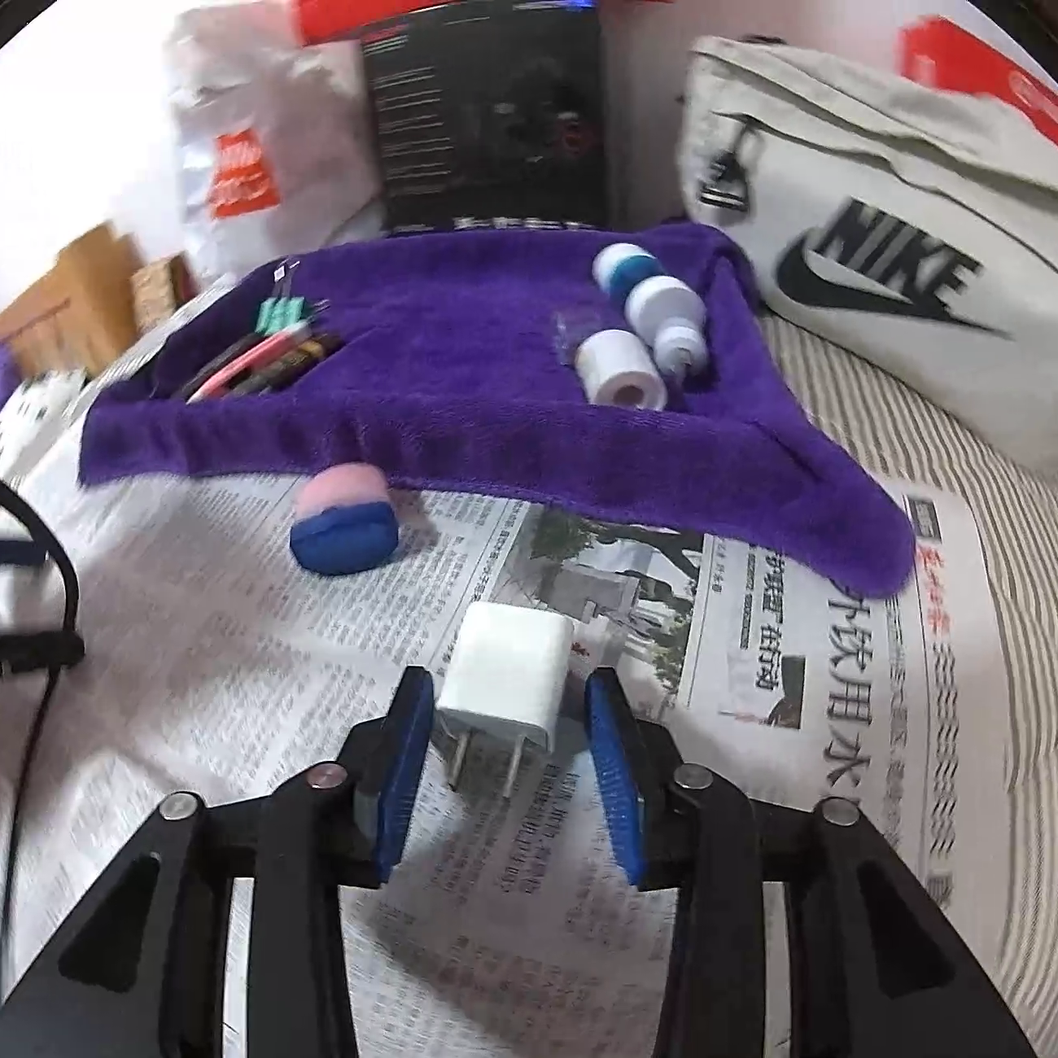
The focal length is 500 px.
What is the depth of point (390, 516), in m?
0.154
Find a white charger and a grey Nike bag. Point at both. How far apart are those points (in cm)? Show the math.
White charger: at (506, 674), depth: about 10.6 cm
Grey Nike bag: at (823, 189), depth: about 17.6 cm
Difference in the image plane: about 27.9 cm
Depth difference = 17.6 - 10.6 = 7.0 cm
Total distance = sqrt(difference in the image plane^2 + depth difference^2) = sqrt(27.9^2 + 7.0^2) = 28.8 cm
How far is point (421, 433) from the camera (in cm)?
15.7
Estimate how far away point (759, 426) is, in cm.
13.0
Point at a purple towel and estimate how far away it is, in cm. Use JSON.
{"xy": [388, 405], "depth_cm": 15.5}
